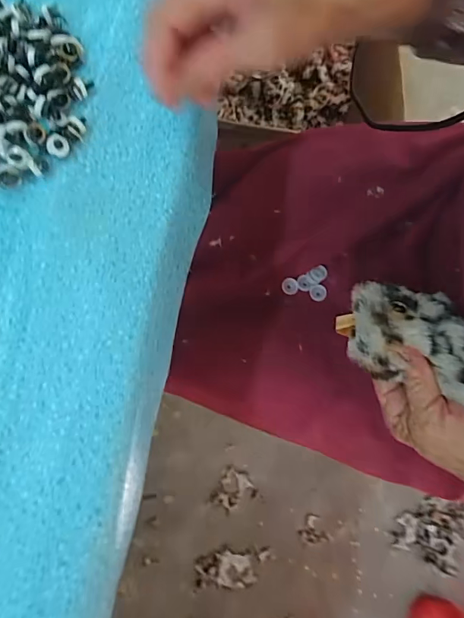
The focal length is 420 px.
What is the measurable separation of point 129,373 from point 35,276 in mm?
82

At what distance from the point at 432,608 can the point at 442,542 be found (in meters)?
0.132

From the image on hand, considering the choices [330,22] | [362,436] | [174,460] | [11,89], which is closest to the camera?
[330,22]

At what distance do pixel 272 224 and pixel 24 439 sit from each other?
278mm

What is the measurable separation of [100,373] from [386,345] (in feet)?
0.631

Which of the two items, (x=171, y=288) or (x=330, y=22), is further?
(x=171, y=288)

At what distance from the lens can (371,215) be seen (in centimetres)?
40.2

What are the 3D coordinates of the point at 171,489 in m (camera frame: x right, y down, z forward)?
(-0.132, 0.366, 1.013)

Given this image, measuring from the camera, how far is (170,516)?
101.5 centimetres

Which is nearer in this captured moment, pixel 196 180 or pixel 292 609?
pixel 196 180

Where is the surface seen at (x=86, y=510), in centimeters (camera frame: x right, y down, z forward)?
(-8.1, 10.4, 25.8)

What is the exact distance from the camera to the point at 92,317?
255 mm

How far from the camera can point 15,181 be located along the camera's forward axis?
0.245 m

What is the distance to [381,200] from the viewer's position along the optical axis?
0.399 metres

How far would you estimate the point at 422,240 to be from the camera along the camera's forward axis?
0.397m

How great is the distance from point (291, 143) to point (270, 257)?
0.123 metres

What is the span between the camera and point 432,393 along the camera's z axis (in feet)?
1.006

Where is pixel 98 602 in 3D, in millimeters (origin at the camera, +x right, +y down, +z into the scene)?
(-74, 153, 268)

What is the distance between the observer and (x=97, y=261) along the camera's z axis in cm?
25.5

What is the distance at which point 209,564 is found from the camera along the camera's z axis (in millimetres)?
1023

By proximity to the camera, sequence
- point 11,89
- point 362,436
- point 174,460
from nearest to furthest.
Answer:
point 11,89, point 362,436, point 174,460

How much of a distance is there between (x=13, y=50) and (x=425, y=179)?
0.364m

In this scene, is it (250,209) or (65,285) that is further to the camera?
(250,209)
